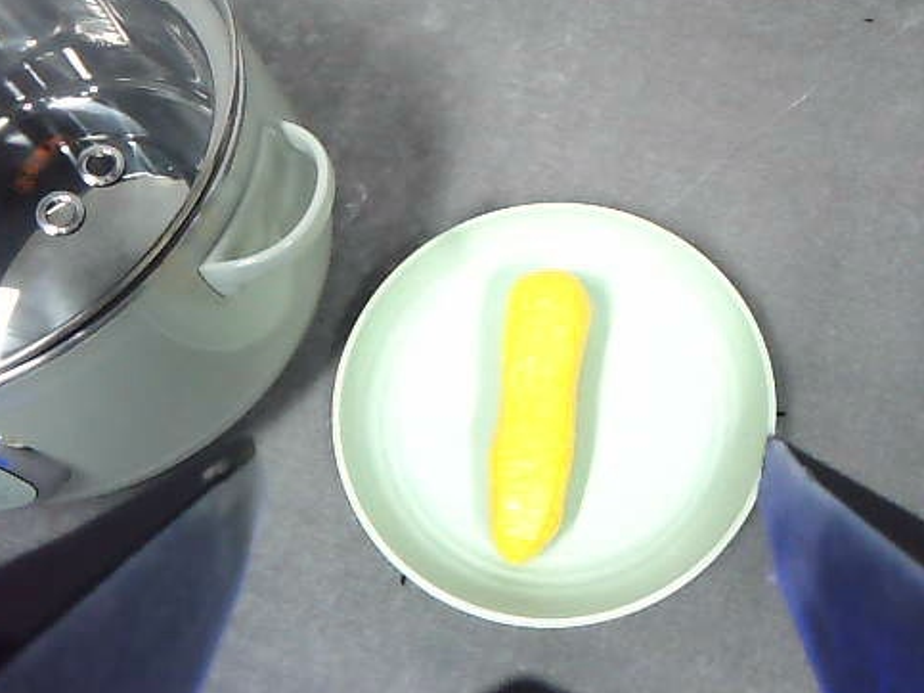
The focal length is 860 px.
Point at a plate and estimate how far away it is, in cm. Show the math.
Pixel: (678, 376)
Endpoints: (498, 621), (604, 210)
Span in pixels = sqrt((604 - 498)**2 + (621 - 210)**2) = 424 px
Actual span ~ 19.7 cm
Depth = focal length * actual span / span in pixels = 860 * 19.7 / 424 = 40.0 cm
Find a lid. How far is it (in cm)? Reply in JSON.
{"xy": [62, 121], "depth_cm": 45.1}
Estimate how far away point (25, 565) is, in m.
0.089
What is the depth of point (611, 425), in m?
0.401
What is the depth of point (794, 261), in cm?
43.3
